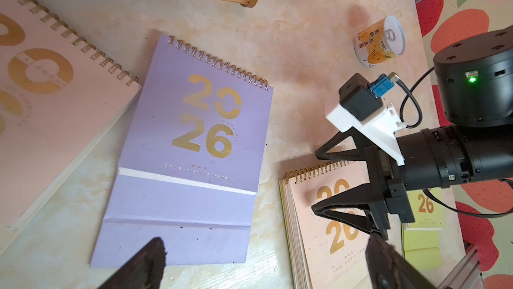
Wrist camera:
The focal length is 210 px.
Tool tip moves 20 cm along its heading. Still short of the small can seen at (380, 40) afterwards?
Yes.

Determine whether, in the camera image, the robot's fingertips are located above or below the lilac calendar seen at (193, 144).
Below.

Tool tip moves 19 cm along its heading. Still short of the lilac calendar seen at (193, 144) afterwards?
No.

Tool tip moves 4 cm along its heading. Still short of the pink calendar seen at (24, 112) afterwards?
Yes.

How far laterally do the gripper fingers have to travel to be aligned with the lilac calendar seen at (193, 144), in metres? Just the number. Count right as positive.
-0.075

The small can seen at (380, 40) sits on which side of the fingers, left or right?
right

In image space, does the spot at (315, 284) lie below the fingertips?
Yes.

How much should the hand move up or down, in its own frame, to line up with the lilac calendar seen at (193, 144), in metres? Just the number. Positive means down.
0.030

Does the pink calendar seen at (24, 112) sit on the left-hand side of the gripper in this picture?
Yes.

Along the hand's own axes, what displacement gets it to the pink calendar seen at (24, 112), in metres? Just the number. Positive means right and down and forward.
-0.182, -0.025, 0.086

